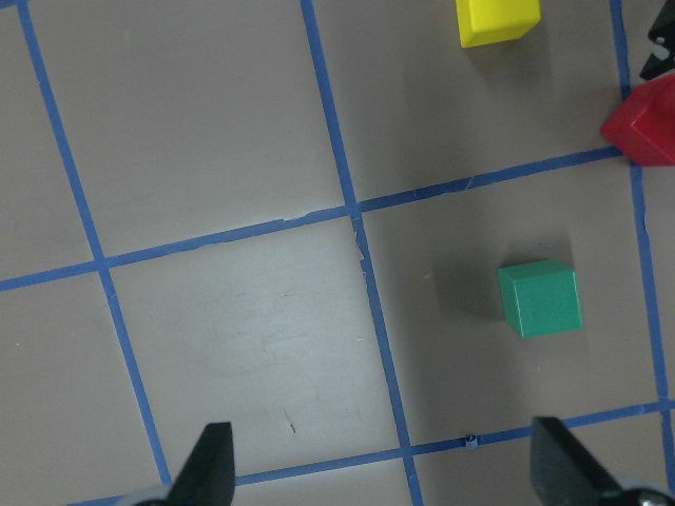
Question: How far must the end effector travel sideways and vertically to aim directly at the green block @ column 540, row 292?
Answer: Adjust 0.144 m right and 0.002 m up.

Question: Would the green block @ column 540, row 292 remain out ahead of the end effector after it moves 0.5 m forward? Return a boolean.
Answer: False

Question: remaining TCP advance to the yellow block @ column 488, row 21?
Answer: Looks like 0.218 m.

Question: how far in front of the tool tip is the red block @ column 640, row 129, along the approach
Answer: Around 0.219 m forward.

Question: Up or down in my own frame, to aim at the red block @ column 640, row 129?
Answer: Up, in its own frame.

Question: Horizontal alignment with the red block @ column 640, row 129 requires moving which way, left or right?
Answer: I'd say right.

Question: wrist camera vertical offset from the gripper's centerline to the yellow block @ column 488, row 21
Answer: Move 0.203 m up.

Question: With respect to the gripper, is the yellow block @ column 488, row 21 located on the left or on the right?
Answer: Confirmed: right.

